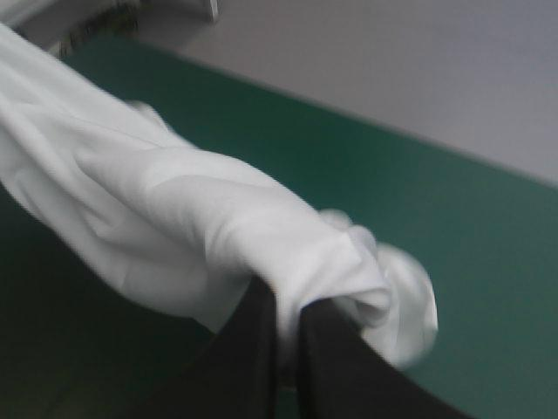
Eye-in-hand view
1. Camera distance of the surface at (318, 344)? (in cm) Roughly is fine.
8cm
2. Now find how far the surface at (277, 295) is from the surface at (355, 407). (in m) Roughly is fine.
0.04m
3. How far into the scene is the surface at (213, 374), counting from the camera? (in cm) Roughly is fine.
7cm
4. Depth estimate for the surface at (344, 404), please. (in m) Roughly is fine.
0.06m
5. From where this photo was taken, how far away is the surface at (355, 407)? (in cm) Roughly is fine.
6cm
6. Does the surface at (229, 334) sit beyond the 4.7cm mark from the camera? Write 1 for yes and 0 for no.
1
